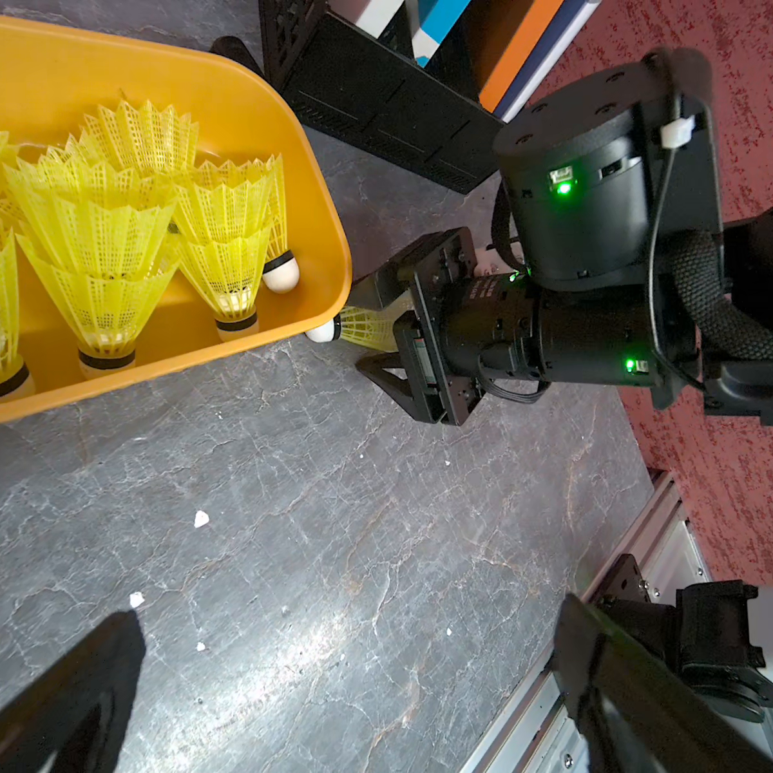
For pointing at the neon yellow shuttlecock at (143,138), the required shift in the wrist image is up.
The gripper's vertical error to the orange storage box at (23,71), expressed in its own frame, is 12.0 cm up.
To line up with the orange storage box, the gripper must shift left.
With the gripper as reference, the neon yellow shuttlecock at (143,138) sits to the left.
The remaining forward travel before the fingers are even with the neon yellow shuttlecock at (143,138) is 20.1 cm.
